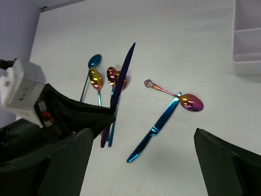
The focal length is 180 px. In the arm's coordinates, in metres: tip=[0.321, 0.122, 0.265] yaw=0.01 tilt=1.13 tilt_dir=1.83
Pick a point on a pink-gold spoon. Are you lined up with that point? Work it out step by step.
Pink-gold spoon: pixel (191, 102)
Going straight down, the gripper lands at: (201, 139)
Gap right in the image ≈ -0.013 m
Gap up in the image ≈ 0.081 m
Image right, in the arm's axes = (cos(yaw), sin(yaw)) = (cos(0.01), sin(0.01)) = (1.000, 0.010)
Image up, in the arm's axes = (-sin(yaw), cos(yaw)) = (-0.010, 1.000)
Move = gap right × image right + gap up × image up = -0.013 × (1.000, 0.010) + 0.081 × (-0.010, 1.000) = (-0.014, 0.081) m
Target = tip + move = (0.321, 0.122) + (-0.014, 0.081) = (0.307, 0.203) m
Distance to move = √((-0.014)² + 0.081²) = 0.082 m
Lined up (within 0.02 m)? 0.082 ≥ 0.02, so no
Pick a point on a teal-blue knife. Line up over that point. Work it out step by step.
Teal-blue knife: pixel (155, 128)
Going straight down, the gripper lands at: (201, 139)
Gap right in the image ≈ -0.104 m
Gap up in the image ≈ 0.029 m
Image right, in the arm's axes = (cos(yaw), sin(yaw)) = (cos(0.01), sin(0.01)) = (1.000, 0.010)
Image up, in the arm's axes = (-sin(yaw), cos(yaw)) = (-0.010, 1.000)
Move = gap right × image right + gap up × image up = -0.104 × (1.000, 0.010) + 0.029 × (-0.010, 1.000) = (-0.104, 0.028) m
Target = tip + move = (0.321, 0.122) + (-0.104, 0.028) = (0.217, 0.150) m
Distance to move = √((-0.104)² + 0.028²) = 0.108 m
Lined up before moving (within 0.02 m)? 0.108 ≥ 0.02, so no
